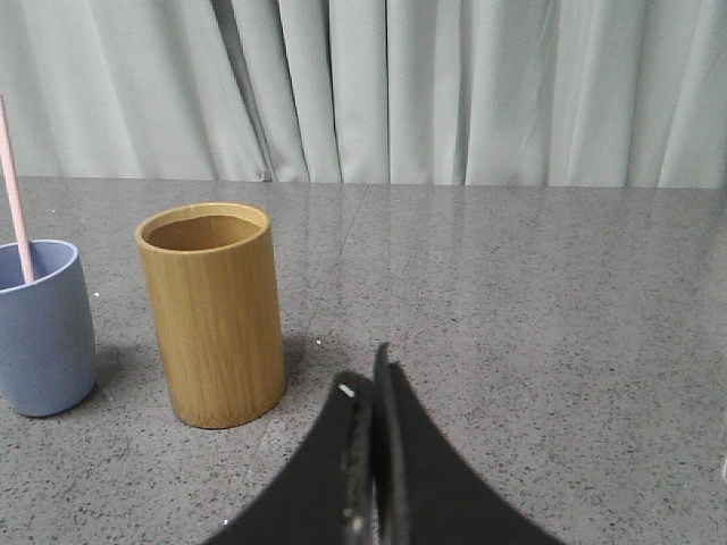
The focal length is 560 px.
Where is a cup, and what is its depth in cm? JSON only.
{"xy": [208, 261], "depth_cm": 31.8}
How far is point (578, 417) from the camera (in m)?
0.371
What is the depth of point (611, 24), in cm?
67.9
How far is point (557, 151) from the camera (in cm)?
77.2
